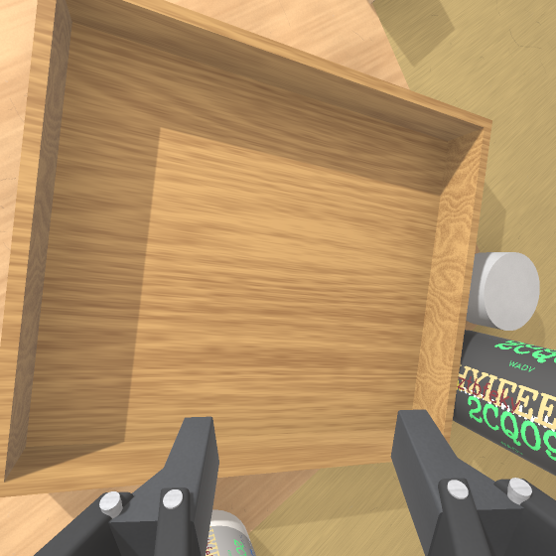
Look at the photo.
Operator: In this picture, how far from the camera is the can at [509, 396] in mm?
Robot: The camera is 221 millimeters from the can at [509, 396].
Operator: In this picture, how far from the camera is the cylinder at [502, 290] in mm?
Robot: The camera is 276 millimeters from the cylinder at [502, 290].
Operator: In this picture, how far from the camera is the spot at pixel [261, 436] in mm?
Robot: The camera is 239 millimeters from the spot at pixel [261, 436].
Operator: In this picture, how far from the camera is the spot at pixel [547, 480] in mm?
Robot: The camera is 355 millimeters from the spot at pixel [547, 480].
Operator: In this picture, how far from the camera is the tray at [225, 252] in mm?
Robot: The camera is 225 millimeters from the tray at [225, 252].
